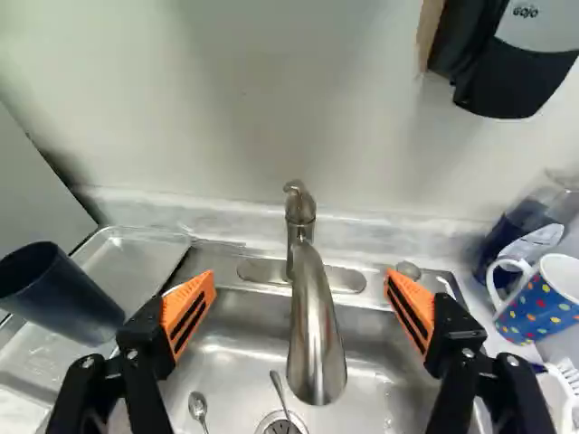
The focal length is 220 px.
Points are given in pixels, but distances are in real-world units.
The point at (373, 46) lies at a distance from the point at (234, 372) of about 650 mm.
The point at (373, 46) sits 267 mm from the camera.
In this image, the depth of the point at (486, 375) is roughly 98 mm.
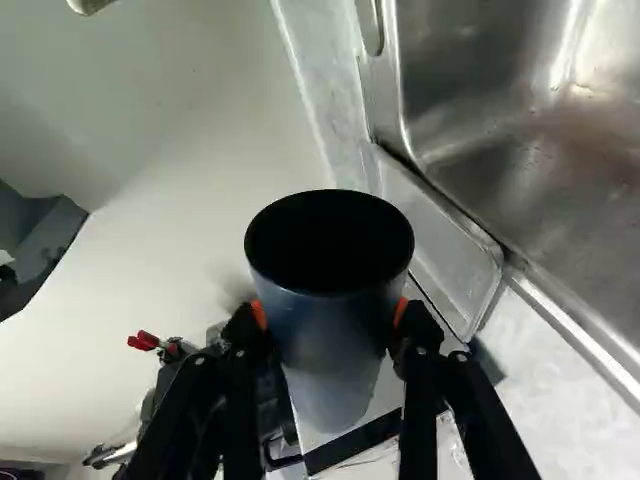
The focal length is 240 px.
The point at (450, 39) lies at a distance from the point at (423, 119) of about 85 mm.
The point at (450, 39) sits 269 mm from the camera.
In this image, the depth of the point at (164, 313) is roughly 641 mm.
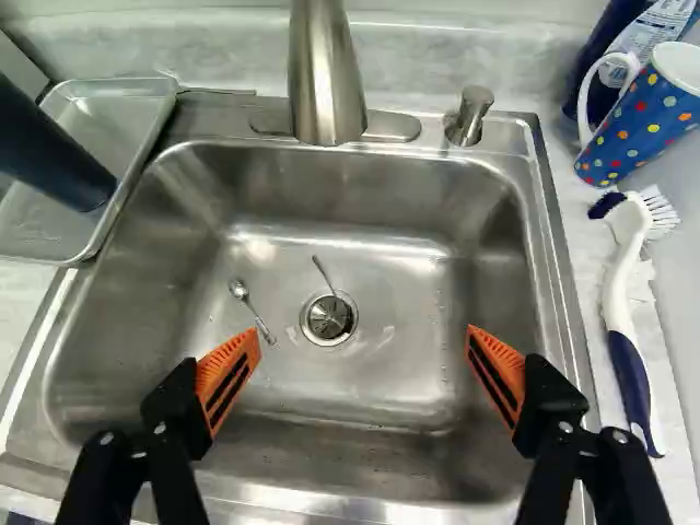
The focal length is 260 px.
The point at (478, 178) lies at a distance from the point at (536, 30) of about 199 mm.
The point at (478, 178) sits 381 mm from the camera.
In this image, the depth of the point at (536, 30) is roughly 335 mm.
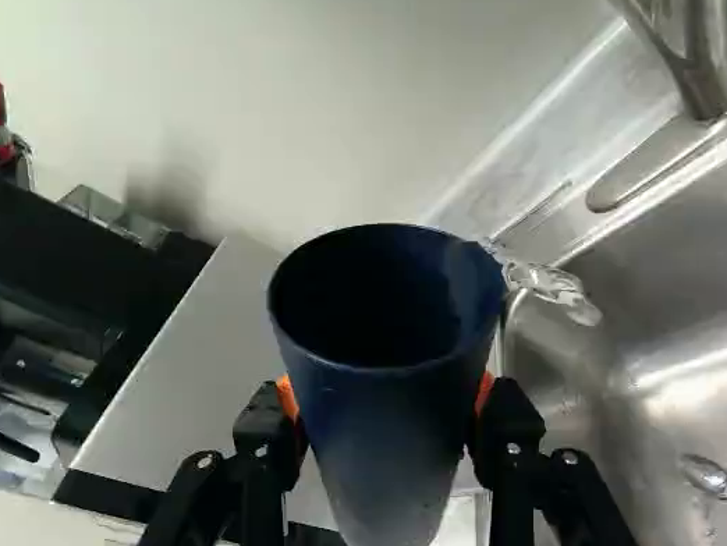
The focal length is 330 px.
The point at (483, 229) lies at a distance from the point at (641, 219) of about 204 mm.
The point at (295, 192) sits 543 mm from the camera.
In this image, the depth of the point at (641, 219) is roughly 300 mm.
